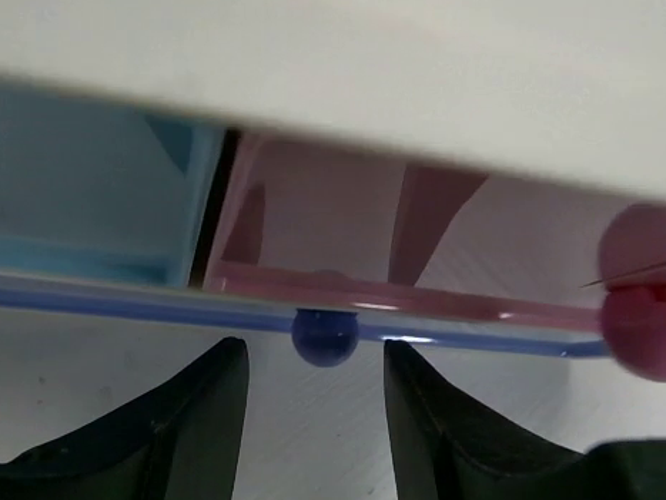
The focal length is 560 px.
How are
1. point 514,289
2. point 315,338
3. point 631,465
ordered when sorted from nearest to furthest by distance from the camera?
1. point 631,465
2. point 514,289
3. point 315,338

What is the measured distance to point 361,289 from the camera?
0.11 meters

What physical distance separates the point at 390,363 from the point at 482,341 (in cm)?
9.7

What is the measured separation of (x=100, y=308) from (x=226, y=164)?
5.11 inches

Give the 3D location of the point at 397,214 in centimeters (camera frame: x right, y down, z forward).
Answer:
(0.9, -0.5, 7.9)

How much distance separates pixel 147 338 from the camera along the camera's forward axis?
17.9 centimetres

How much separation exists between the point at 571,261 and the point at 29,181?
3.21 inches

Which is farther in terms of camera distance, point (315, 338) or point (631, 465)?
point (315, 338)

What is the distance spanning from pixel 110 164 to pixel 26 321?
128 mm

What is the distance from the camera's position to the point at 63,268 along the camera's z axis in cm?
8.9

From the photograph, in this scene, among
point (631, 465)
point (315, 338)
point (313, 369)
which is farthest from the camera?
point (313, 369)

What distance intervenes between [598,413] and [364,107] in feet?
0.69

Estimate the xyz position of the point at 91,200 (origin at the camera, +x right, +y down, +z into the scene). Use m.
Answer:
(-0.032, -0.007, 0.075)

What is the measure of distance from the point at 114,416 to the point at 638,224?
0.09m

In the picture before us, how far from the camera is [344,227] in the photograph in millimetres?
84

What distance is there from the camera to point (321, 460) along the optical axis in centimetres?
18.6

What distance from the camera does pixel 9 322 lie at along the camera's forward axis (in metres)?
0.17

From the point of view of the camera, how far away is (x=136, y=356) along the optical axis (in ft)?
0.58

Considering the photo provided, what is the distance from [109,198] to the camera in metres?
0.07

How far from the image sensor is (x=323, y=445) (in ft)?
0.61

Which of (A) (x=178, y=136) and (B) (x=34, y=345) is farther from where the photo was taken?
(B) (x=34, y=345)

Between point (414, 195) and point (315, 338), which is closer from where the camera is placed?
point (414, 195)

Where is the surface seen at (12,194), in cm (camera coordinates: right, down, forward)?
(-4.2, -0.7, 7.3)
